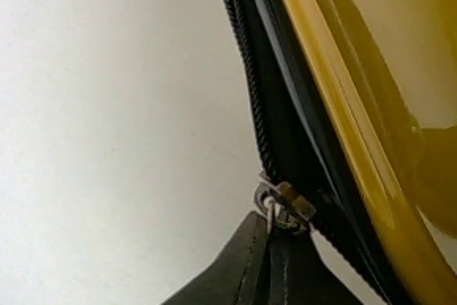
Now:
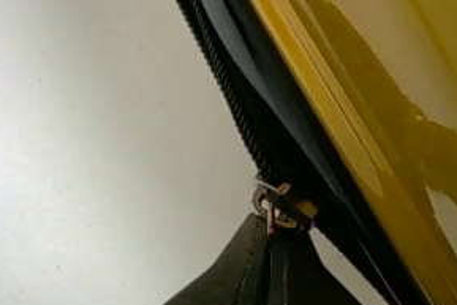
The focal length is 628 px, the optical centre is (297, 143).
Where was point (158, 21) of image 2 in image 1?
[226, 76]
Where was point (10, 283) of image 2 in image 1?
out of view
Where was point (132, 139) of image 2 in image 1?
[212, 194]
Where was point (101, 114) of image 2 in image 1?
[179, 172]
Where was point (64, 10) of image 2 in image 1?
[132, 77]
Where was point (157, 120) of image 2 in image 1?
[235, 172]
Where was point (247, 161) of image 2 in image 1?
hidden
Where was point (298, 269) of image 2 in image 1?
on the gripper
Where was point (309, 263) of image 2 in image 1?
on the gripper
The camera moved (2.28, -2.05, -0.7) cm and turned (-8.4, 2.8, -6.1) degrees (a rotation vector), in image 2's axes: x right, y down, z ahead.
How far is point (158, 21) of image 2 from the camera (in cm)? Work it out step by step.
Same point in image 1: (226, 76)
Lens distortion: small
With the camera's turn undone = (226, 76) rotated by (8.4, -2.8, 6.1) degrees = (205, -29)
Parallax in y = -29 - 21 = -50 px
Pixels from centre = -29 - 143 = -172 px
Depth = (focal length * move down - pixels from centre * move ahead) / parallax = (628 * (-2.05) - (-172) * (-0.7)) / (-50) = (-1287.4 - 120.4) / (-50) = -1407.8 / (-50) = 28.2 cm
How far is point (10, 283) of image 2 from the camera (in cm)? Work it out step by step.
Same point in image 1: out of view, so can't triangulate
Depth: about 26.3 cm
